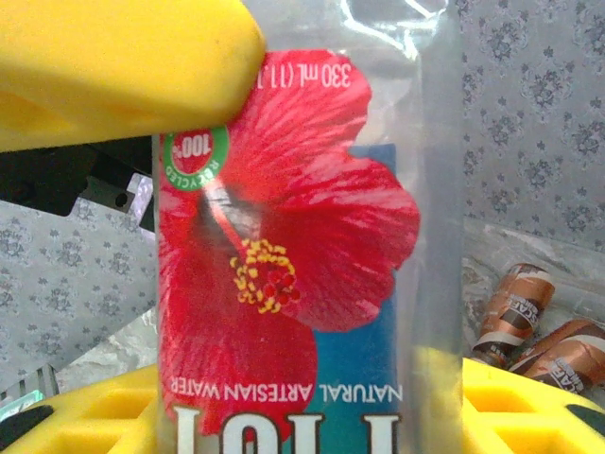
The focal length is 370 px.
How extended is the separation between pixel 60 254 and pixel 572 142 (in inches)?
32.30

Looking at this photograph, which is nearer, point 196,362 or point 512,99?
point 196,362

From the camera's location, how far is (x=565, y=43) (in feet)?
1.48

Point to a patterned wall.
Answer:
[540,95]

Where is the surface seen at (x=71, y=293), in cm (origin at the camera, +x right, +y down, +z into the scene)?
(-42.3, 12.0, 66.5)

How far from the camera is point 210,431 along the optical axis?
54 mm

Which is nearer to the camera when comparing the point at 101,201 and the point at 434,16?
the point at 434,16

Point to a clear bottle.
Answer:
(397, 284)

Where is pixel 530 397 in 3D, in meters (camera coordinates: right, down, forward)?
(0.040, 0.030, 0.065)

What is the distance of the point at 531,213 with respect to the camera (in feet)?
1.98

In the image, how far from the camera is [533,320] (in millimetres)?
428

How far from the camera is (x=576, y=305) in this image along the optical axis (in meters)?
0.47

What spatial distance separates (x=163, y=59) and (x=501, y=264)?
2.020 ft

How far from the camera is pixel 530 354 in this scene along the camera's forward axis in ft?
1.27

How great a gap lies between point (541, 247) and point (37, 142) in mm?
659

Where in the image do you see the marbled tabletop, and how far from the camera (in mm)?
(568, 270), 520 mm

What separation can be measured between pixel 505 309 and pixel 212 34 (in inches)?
18.84

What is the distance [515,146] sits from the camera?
56.5 centimetres

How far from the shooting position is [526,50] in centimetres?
48.6

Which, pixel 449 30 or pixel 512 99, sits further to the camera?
pixel 512 99
